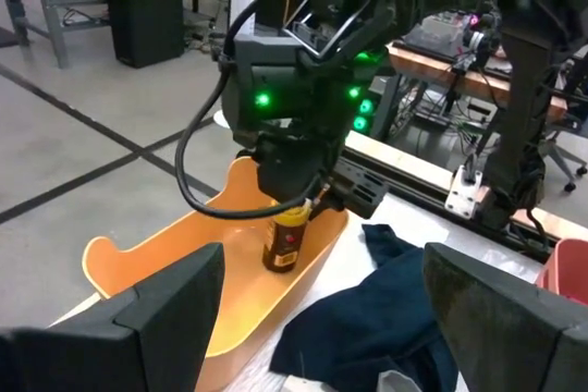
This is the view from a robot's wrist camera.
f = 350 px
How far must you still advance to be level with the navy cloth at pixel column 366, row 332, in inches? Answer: 9.8 in
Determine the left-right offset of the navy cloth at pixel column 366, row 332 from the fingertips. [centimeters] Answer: right 7.5 cm
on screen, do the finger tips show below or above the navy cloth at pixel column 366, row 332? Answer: above
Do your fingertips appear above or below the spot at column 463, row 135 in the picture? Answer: below
